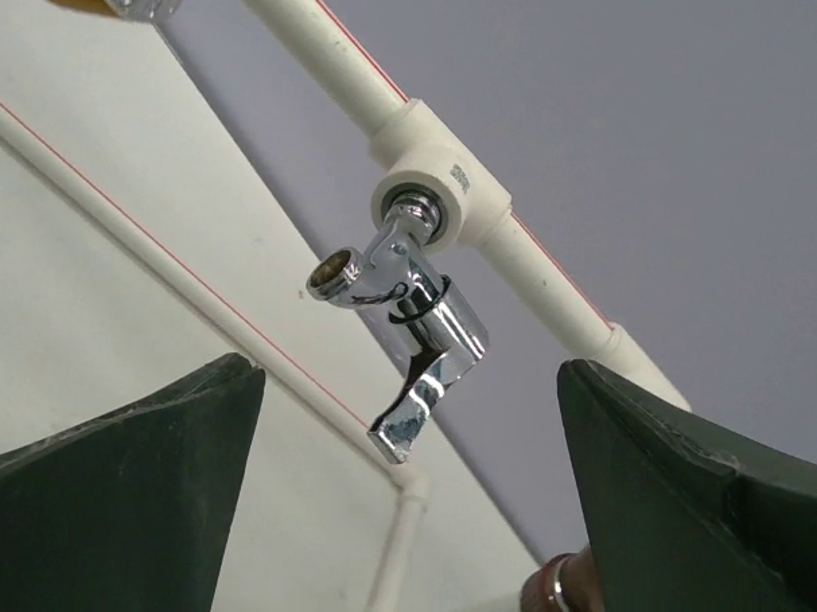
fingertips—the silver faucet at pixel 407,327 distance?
5.1 cm
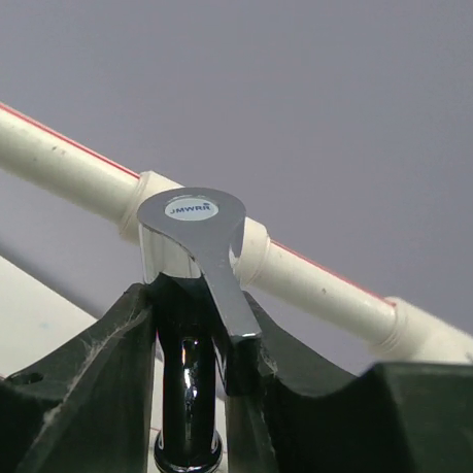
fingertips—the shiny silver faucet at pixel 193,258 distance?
3.5 cm
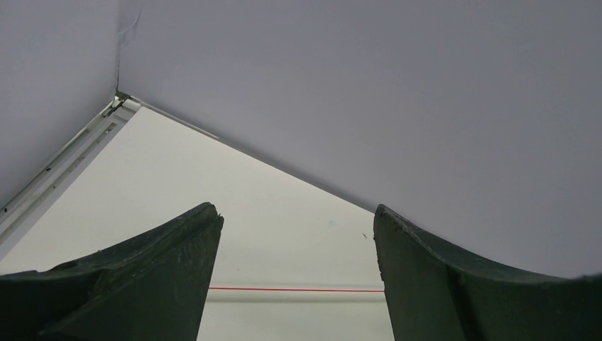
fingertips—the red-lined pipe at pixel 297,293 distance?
41.4 cm
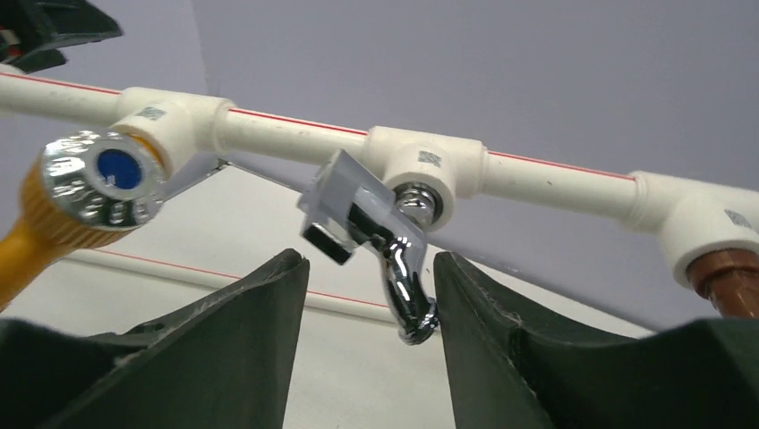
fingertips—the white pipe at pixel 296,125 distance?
10.4 cm
